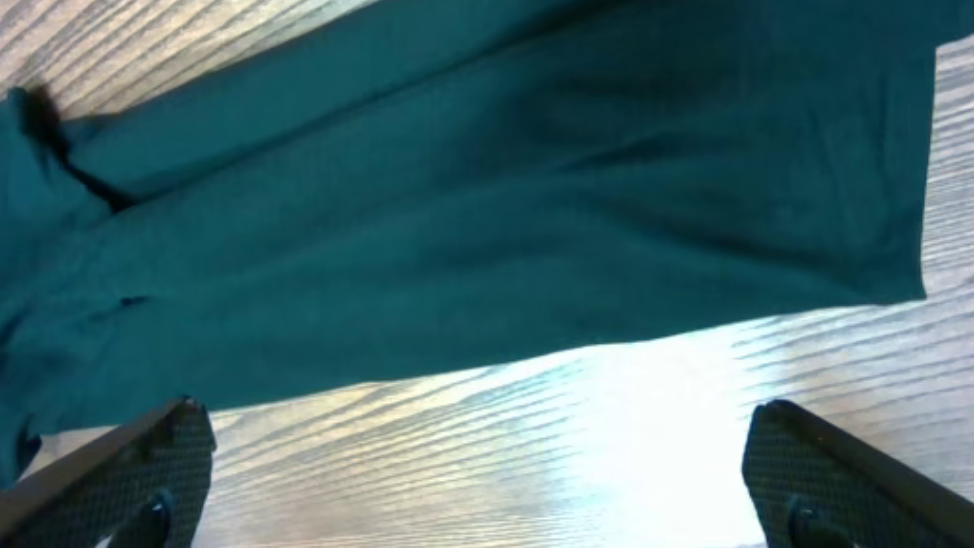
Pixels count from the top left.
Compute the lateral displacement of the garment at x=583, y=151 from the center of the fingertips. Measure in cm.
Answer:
It comes to 4.5 cm right.
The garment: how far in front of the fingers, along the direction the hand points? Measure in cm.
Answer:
The garment is 18.7 cm ahead.
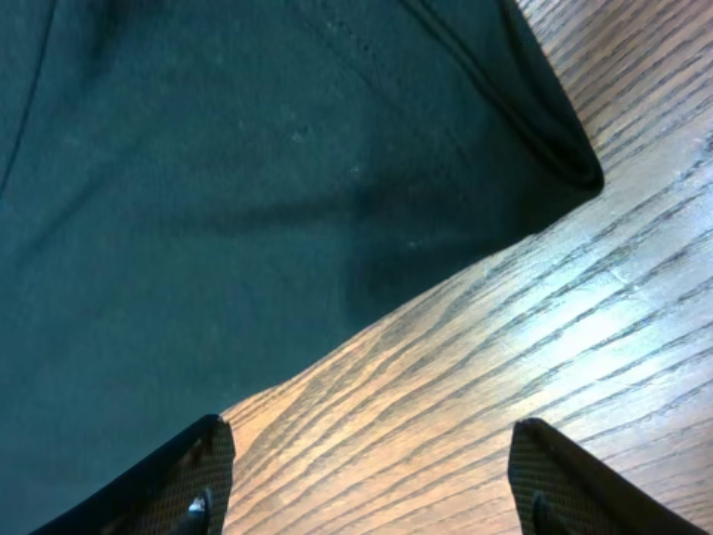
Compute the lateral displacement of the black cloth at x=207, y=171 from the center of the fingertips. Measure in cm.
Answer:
It comes to 4.8 cm left.
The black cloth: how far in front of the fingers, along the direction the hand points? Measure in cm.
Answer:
The black cloth is 6.7 cm ahead.
